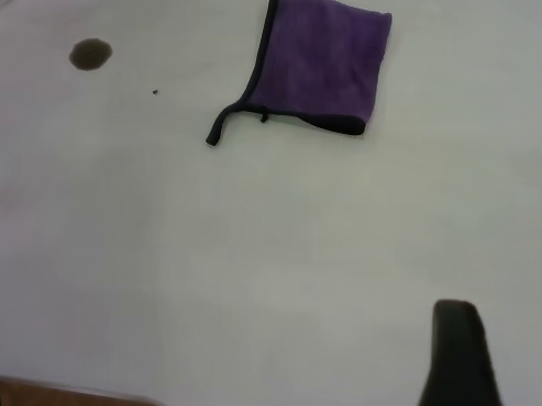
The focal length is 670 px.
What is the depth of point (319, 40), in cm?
58.2
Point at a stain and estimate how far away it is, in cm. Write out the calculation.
Pixel: (89, 54)
Edge pixels: (76, 67), (102, 41)
Span in pixels = √((102 − 76)² + (67 − 41)²) = 37 px
Real span ≈ 3.3 cm
Distance = focal length × real span / span in pixels = 670 × 3.3 / 37 = 59.8 cm
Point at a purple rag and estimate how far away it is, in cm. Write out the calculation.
Pixel: (323, 45)
Edge pixels: (254, 68), (374, 97)
Span in pixels = √((374 − 254)² + (97 − 68)²) = 123 px
Real span ≈ 10.7 cm
Distance = focal length × real span / span in pixels = 670 × 10.7 / 123 = 58.3 cm
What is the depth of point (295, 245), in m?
0.50
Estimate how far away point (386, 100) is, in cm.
57.1
